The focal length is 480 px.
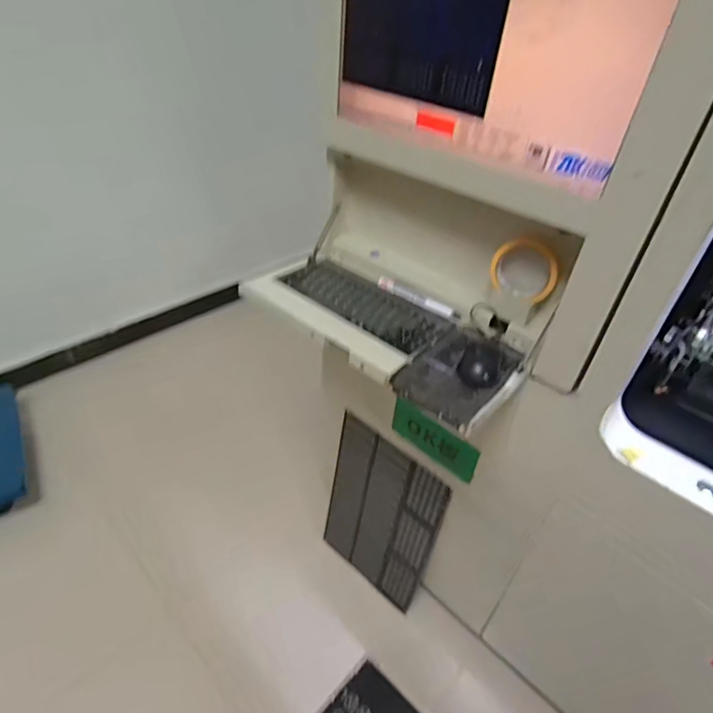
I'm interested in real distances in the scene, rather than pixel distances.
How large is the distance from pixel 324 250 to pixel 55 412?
1.229 metres

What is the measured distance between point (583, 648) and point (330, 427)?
89.9cm

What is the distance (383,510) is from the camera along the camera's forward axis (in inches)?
45.09

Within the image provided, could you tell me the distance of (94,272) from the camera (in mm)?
1737

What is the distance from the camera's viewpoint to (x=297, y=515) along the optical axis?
4.911 ft

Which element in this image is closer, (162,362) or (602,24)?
(602,24)

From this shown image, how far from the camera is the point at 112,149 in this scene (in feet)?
5.594

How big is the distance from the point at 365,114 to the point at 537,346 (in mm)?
416

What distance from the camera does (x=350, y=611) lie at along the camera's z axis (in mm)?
1358

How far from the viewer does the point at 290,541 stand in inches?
57.52

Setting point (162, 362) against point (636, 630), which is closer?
point (636, 630)

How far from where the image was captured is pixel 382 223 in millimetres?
842

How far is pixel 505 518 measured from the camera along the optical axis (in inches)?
36.65

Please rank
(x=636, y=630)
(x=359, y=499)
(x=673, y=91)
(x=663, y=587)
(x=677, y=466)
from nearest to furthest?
(x=673, y=91)
(x=677, y=466)
(x=663, y=587)
(x=636, y=630)
(x=359, y=499)

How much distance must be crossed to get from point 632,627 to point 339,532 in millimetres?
678

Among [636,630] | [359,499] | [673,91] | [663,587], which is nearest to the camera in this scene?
[673,91]

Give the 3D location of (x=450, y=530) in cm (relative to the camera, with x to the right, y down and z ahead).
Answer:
(20.2, 37.5, 104.0)

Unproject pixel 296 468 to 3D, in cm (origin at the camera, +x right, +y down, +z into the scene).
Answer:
(-20.0, 37.1, 160.0)

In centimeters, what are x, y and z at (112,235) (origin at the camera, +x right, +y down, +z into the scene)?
(-89.4, -44.3, 177.0)

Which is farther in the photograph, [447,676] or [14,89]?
[14,89]

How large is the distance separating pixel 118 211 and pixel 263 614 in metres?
1.480

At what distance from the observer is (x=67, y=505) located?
1.458 m

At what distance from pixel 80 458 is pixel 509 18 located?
1.646 m
